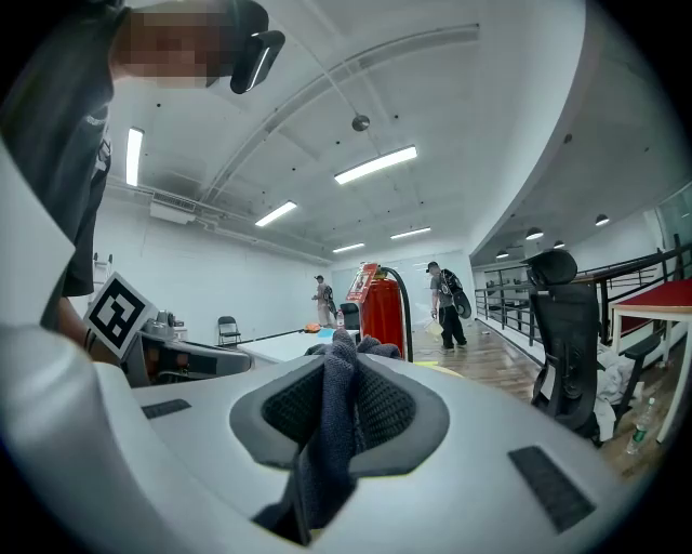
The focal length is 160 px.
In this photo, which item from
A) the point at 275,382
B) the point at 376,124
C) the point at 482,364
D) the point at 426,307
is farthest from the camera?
the point at 426,307

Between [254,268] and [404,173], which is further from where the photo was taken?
[254,268]

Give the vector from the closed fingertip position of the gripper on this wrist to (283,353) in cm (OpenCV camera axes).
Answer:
(-36.4, 43.6, 82.1)

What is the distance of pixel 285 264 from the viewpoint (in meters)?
5.421

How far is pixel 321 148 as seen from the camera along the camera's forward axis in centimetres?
251.5

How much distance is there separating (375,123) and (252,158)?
2.260 metres

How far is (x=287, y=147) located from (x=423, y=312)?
5719 mm

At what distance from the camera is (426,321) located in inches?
195.15

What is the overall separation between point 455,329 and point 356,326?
188.6cm

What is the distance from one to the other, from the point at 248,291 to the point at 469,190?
6375 millimetres

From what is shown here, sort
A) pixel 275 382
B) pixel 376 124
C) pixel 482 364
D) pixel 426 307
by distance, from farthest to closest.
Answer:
pixel 426 307
pixel 376 124
pixel 482 364
pixel 275 382

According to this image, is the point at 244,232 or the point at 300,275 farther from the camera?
the point at 300,275

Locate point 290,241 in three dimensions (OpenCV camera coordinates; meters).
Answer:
(-1.770, -1.095, 5.245)

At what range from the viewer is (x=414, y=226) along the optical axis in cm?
538.2

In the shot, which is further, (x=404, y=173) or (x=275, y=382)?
(x=404, y=173)

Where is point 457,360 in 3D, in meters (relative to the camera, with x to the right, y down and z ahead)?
(1.684, 1.269, 1.958)

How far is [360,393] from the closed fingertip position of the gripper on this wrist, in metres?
0.033

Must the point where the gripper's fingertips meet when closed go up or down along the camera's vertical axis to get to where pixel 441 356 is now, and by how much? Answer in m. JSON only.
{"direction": "down", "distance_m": 1.263}

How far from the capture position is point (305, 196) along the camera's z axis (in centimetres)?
390.6

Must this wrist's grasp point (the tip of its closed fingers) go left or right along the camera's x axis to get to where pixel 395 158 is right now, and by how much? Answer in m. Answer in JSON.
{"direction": "right", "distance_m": 0.699}

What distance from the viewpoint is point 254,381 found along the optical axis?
6.2cm

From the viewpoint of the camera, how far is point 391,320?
16.99 inches

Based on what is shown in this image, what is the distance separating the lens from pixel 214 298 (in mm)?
3397

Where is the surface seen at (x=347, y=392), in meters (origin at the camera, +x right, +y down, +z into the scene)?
(0.002, 0.069, 0.084)

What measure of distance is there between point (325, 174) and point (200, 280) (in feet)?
12.426

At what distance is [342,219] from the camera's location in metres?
5.299

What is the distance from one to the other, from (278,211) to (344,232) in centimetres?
353.2
